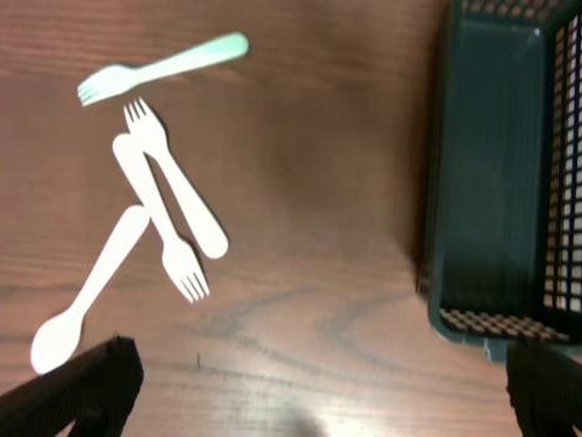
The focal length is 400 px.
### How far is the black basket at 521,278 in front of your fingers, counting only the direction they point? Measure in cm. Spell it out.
twenty-two centimetres

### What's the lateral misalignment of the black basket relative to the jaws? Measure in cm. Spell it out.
eighteen centimetres right

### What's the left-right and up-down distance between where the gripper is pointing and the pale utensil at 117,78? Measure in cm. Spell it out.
eighteen centimetres left and three centimetres up

